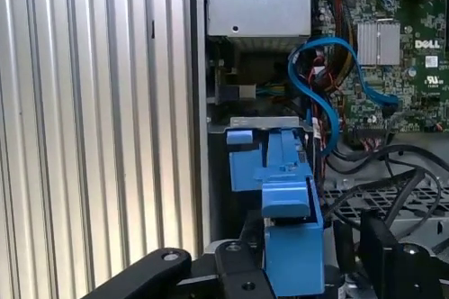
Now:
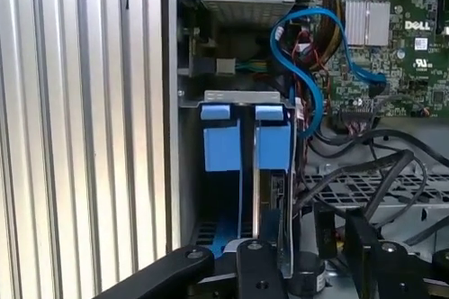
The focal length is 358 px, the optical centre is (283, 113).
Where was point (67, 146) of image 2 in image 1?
[100, 167]
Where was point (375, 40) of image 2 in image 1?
[387, 59]
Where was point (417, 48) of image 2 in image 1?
[427, 65]
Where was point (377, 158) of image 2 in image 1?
[393, 174]
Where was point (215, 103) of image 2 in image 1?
[239, 128]
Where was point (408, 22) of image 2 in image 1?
[418, 42]
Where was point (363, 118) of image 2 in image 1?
[377, 134]
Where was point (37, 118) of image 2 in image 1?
[72, 142]
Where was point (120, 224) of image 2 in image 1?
[149, 240]
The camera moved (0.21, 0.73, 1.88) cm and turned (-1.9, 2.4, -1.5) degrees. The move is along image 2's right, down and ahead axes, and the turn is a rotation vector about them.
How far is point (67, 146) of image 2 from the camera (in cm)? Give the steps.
Match in image 1: (100, 167)
Lens distortion: small
Corrected for the turn = (100, 167) rotated by (1.9, -2.4, 1.5) degrees = (80, 151)
Shift in x = 80 - 67 = 13 px
Pixels from centre = 80 - 283 = -203 px
Depth = (focal length * move right - pixels from centre * move ahead) / shift = (358 * 0.21 - (-203) * 1.88) / 13 = (75.18 - (-381.64)) / 13 = 456.82 / 13 = 35.1 cm
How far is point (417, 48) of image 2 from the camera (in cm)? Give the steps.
Match in image 1: (427, 65)
Lens distortion: small
Corrected for the turn = (427, 65) rotated by (1.9, -2.4, 1.5) degrees = (412, 57)
Shift in y = 57 - 48 = 9 px, too small to triangulate
Depth by eye: about 35.7 cm
